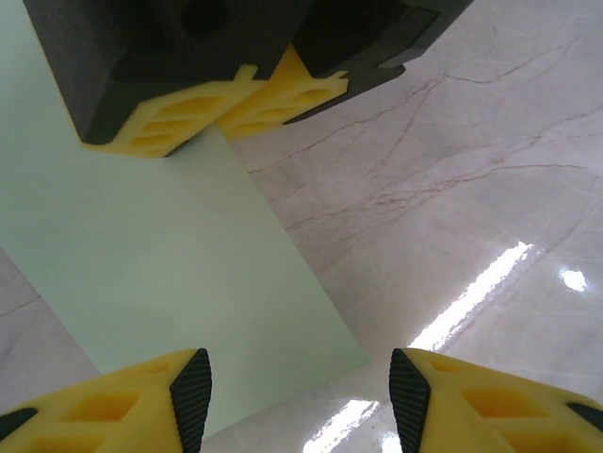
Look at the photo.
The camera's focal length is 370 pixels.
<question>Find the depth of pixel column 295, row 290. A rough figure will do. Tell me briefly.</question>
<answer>Its depth is about 12 centimetres.</answer>
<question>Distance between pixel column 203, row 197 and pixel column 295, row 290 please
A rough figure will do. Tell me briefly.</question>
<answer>The distance is about 4 centimetres.</answer>
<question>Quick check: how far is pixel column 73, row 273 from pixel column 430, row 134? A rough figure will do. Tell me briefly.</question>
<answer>~14 centimetres</answer>
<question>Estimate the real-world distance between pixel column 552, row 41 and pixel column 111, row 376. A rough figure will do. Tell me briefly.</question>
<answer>roughly 17 centimetres</answer>
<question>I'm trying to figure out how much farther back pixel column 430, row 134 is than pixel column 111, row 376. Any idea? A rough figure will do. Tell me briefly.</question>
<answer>6 centimetres.</answer>
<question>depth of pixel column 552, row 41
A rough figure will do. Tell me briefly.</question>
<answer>13 centimetres from the camera.</answer>
